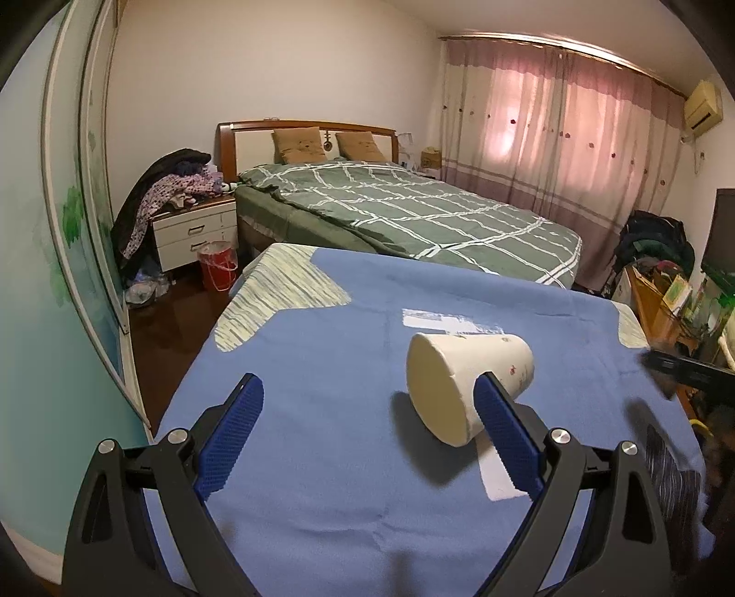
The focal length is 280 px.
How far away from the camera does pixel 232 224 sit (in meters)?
1.685

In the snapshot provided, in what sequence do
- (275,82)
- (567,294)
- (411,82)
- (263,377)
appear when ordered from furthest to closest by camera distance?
(411,82) → (275,82) → (567,294) → (263,377)

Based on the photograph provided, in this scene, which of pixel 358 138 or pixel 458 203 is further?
pixel 358 138

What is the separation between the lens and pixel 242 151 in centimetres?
175.2

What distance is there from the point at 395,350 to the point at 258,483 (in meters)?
0.164

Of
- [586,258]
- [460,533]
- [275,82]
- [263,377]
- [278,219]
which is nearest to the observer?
[460,533]

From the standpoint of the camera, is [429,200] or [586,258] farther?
[586,258]

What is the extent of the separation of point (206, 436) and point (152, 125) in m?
2.211

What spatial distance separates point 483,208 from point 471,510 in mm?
1937

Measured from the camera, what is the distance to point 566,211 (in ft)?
7.307

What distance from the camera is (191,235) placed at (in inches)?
59.55

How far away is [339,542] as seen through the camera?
0.116 metres

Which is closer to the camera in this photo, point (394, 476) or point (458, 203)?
point (394, 476)

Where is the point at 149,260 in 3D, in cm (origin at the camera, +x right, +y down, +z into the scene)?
(-140.4, -28.1, 143.2)

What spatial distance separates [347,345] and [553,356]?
0.228 metres

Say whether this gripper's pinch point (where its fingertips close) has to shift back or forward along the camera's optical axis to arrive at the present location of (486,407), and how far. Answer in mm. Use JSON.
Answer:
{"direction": "back", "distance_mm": 33}

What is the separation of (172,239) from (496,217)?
6.642 feet

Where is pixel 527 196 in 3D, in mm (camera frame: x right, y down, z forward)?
(1716, -1129, 2491)

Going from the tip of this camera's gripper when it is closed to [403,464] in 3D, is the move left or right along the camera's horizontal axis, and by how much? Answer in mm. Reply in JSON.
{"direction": "right", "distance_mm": 25}

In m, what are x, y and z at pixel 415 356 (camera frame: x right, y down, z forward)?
(0.036, 0.038, 0.197)

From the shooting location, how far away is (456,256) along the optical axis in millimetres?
919

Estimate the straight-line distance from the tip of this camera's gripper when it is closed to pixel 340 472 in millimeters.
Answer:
78

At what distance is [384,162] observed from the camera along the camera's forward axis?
241.2cm

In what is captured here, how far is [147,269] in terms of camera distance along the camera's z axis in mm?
1442

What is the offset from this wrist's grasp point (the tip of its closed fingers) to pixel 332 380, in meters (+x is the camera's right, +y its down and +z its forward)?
(-0.026, 0.027, 0.089)

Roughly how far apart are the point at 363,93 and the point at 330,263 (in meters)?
2.745

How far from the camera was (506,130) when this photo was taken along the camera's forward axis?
7.807 ft
